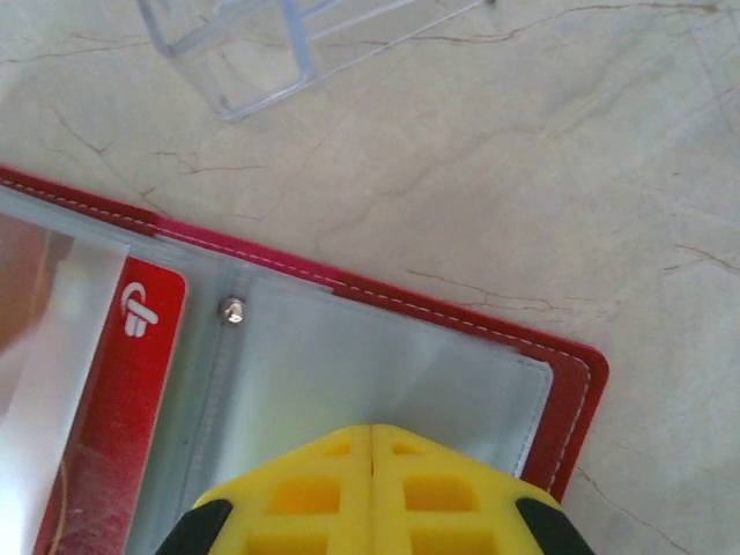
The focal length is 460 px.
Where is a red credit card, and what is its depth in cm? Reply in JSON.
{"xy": [90, 508], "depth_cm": 10.3}
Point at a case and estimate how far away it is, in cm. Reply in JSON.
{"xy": [286, 349], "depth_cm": 10.1}
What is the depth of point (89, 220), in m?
0.106
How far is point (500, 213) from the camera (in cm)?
9.4
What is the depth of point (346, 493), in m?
0.065
